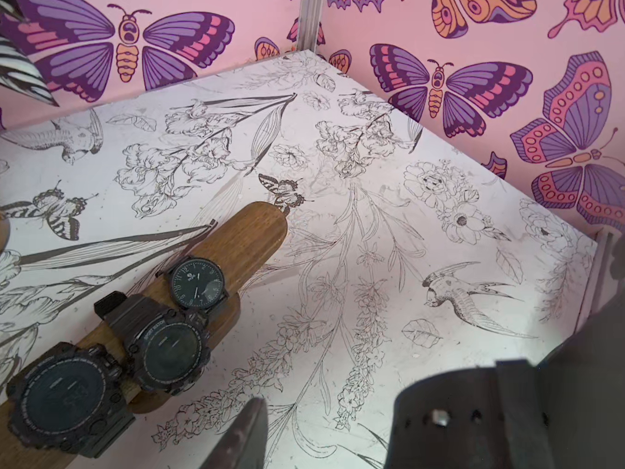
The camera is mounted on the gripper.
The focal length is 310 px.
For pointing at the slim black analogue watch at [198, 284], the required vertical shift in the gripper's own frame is down.
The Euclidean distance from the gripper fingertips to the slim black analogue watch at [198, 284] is 19.3 cm.
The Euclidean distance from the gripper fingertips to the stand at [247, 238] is 22.2 cm.
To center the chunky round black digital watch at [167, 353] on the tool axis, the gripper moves 11.8 cm left and 7.3 cm down.
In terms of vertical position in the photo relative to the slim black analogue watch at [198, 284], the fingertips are further down.
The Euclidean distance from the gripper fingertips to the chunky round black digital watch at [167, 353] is 16.8 cm.
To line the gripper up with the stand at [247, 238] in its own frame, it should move 8.8 cm left and 4.2 cm down.
